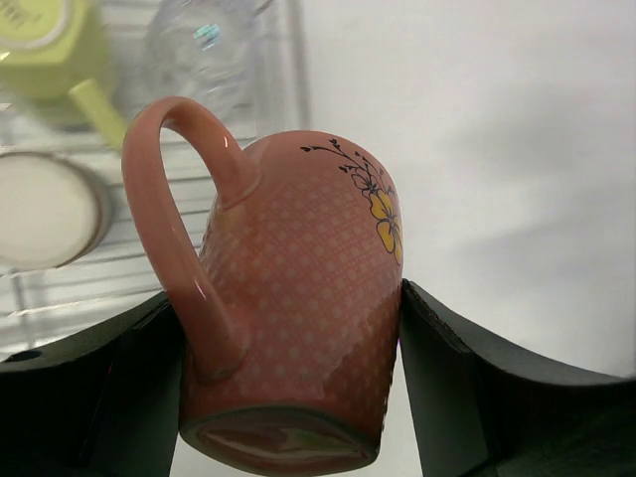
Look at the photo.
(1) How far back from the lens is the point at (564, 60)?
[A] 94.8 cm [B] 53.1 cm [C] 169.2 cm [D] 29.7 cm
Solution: B
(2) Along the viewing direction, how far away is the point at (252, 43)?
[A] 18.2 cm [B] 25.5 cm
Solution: B
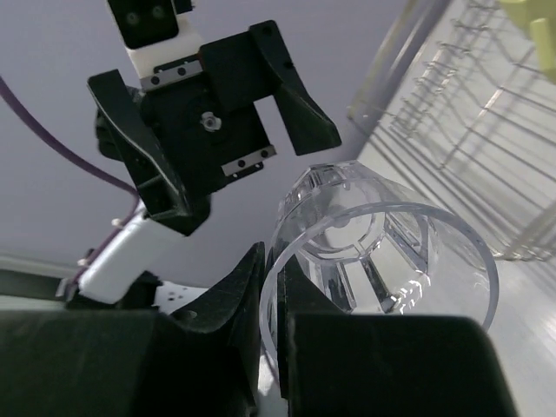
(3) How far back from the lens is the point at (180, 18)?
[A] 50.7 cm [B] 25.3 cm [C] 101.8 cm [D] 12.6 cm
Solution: B
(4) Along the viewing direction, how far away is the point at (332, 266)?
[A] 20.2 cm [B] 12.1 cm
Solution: A
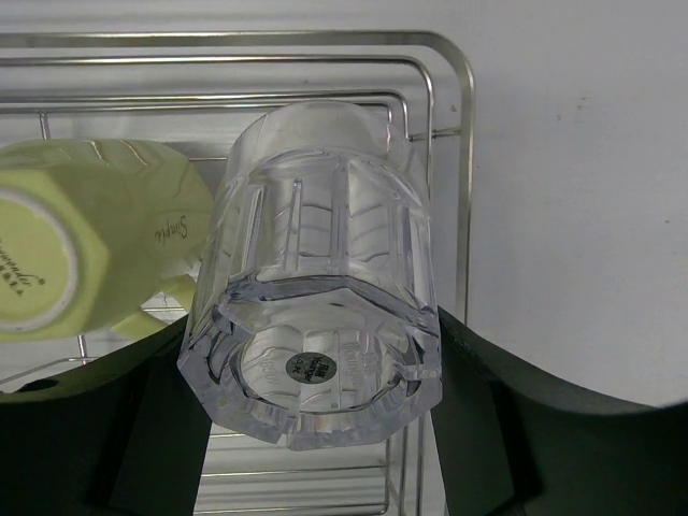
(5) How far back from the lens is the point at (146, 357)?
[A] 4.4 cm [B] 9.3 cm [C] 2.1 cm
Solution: B
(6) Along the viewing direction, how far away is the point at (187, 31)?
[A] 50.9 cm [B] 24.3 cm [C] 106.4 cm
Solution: B
